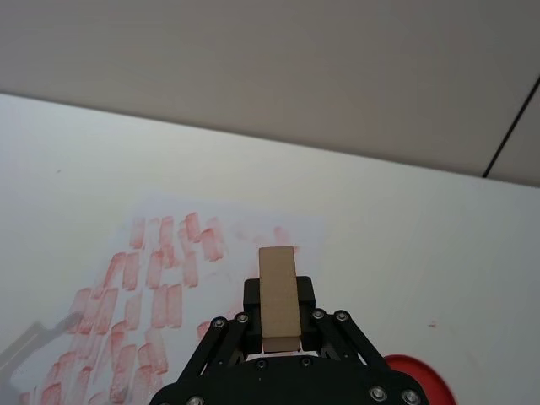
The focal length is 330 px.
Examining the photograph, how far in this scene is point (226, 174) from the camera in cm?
41.3

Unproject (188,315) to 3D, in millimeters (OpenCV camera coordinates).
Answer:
(-70, 100, 292)

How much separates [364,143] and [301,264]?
0.624 feet

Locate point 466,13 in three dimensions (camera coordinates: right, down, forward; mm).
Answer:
(181, -172, 300)

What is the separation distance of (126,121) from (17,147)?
0.480ft

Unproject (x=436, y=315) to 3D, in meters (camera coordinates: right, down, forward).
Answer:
(0.149, 0.100, 0.292)

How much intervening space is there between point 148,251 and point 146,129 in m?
0.214

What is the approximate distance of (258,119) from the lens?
445 mm

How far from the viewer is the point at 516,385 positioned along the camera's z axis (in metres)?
0.256

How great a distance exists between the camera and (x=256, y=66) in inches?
15.52

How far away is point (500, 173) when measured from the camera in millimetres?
398

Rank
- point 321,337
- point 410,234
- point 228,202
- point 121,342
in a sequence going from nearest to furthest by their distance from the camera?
1. point 321,337
2. point 121,342
3. point 410,234
4. point 228,202

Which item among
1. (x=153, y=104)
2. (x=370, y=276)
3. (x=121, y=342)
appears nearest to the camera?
(x=121, y=342)

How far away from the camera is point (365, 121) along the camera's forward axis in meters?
0.404

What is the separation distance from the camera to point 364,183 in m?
0.400

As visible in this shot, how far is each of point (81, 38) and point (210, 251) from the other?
1.116 feet

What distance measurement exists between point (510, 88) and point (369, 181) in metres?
0.167

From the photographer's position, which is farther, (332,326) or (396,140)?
(396,140)

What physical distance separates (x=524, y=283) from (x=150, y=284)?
351 mm

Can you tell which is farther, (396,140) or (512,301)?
(396,140)

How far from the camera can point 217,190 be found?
395 millimetres

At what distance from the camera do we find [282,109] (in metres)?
0.425

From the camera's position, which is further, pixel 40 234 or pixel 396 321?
pixel 40 234
